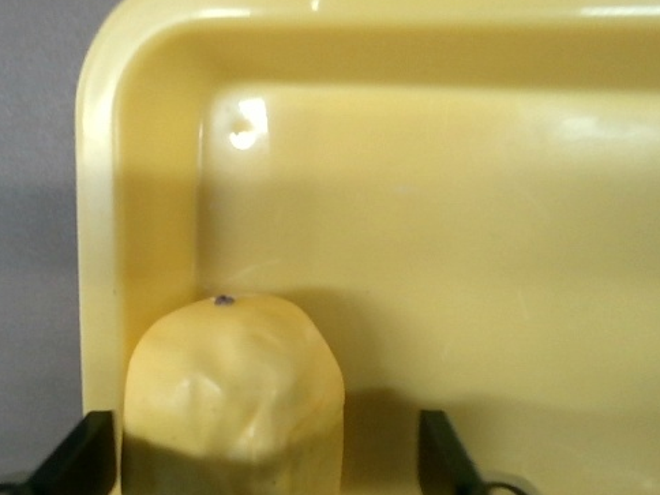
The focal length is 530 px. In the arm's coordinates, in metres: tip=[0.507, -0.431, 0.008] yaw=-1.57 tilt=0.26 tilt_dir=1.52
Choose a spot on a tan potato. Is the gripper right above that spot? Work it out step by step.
Tan potato: at (231, 419)
Where the gripper would land: (268, 447)
Error right in the image ≈ 0.003 m
Error up in the image ≈ 0.023 m
Image right, in the arm's axes = (cos(yaw), sin(yaw)) = (cos(-1.57), sin(-1.57)) = (0.001, -1.000)
Image up, in the arm's axes = (-sin(yaw), cos(yaw)) = (1.000, 0.001)
Move = error right * image right + error up * image up = 0.003 * (0.001, -1.000) + 0.023 * (1.000, 0.001) = (0.023, -0.003) m
Goal = tip + move = (0.507, -0.431) + (0.023, -0.003) = (0.530, -0.434) m
Distance to move = sqrt(0.023^2 + (-0.003)^2) = 0.023 m
Lined up (within 0.02 m)? 0.023 >= 0.02, so no
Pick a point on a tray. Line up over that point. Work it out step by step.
Tray: at (475, 186)
Where the gripper would land: (268, 447)
Error right in the image ≈ 0.061 m
Error up in the image ≈ 0.079 m
Image right, in the arm's axes = (cos(yaw), sin(yaw)) = (cos(-1.57), sin(-1.57)) = (0.001, -1.000)
Image up, in the arm's axes = (-sin(yaw), cos(yaw)) = (1.000, 0.001)
Move = error right * image right + error up * image up = 0.061 * (0.001, -1.000) + 0.079 * (1.000, 0.001) = (0.079, -0.061) m
Goal = tip + move = (0.507, -0.431) + (0.079, -0.061) = (0.586, -0.492) m
Distance to move = sqrt(0.079^2 + (-0.061)^2) = 0.100 m
Already lined up (within 0.02 m)? 0.100 >= 0.02, so no
